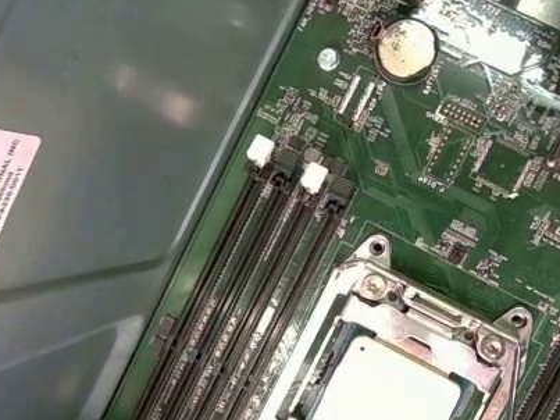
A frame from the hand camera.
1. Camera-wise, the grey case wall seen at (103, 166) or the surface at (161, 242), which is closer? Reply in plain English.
Of the grey case wall seen at (103, 166) and the surface at (161, 242), the one in front from the camera's view is the grey case wall seen at (103, 166).
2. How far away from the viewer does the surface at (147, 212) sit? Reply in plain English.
The distance from the camera to the surface at (147, 212) is 17 centimetres.
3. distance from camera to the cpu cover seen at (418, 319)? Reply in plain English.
The distance between the lens and the cpu cover seen at (418, 319) is 19 centimetres.
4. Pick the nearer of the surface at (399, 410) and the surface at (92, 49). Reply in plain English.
Of the surface at (92, 49) and the surface at (399, 410), the one nearer the lens is the surface at (92, 49).
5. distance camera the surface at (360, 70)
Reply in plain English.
From where the picture was taken, the surface at (360, 70) is about 20 centimetres away.
